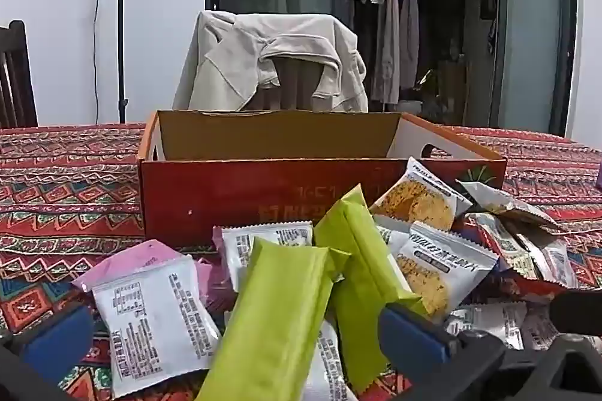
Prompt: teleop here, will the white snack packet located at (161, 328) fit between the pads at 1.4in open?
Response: nope

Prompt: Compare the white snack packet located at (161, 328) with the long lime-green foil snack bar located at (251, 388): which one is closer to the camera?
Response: The long lime-green foil snack bar is closest.

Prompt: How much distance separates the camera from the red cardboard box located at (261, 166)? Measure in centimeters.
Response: That's 32.9cm.

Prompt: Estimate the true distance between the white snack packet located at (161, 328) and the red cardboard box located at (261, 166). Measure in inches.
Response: roughly 5.9in

